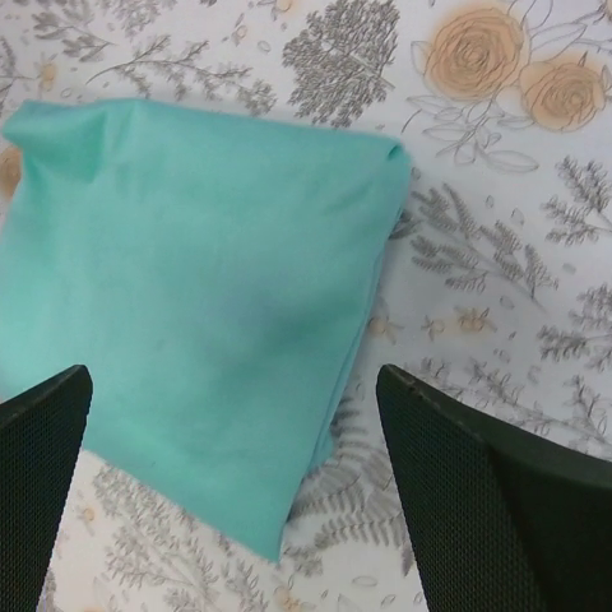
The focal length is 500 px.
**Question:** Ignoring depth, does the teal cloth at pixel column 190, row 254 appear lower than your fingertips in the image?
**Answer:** no

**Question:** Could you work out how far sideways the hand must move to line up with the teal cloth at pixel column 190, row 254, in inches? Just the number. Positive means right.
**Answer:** -0.9

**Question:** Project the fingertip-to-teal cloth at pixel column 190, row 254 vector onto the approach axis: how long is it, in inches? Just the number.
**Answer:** 4.0

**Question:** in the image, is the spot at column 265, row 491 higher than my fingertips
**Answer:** no

